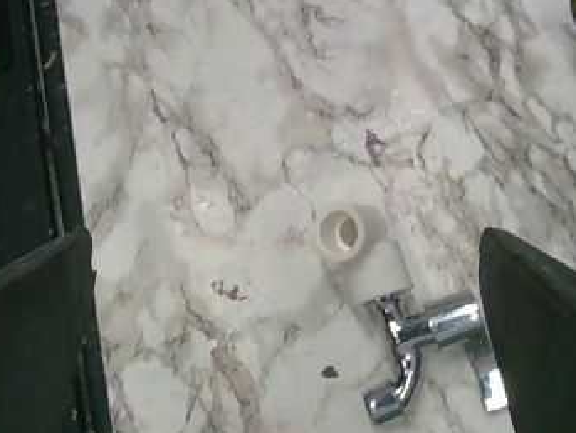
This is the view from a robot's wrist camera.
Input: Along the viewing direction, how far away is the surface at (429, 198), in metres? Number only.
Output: 0.417
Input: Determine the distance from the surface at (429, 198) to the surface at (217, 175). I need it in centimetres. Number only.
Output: 14.4
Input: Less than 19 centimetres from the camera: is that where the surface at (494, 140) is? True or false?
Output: false
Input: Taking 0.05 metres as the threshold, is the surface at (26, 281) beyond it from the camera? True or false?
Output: true
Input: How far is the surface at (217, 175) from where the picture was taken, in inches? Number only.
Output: 17.9
